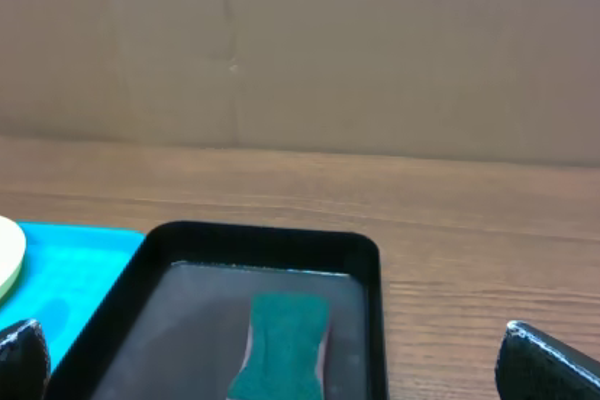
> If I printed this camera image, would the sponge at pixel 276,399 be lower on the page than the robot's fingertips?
yes
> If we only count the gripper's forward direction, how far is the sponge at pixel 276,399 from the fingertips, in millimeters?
111 millimeters
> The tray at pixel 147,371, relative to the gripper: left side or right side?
left
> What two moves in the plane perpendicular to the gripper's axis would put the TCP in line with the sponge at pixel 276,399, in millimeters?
right by 3 millimeters / down by 149 millimeters
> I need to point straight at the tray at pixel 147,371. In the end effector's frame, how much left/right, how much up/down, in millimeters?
left by 82 millimeters / down by 176 millimeters
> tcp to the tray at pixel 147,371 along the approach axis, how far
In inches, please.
6.1 inches
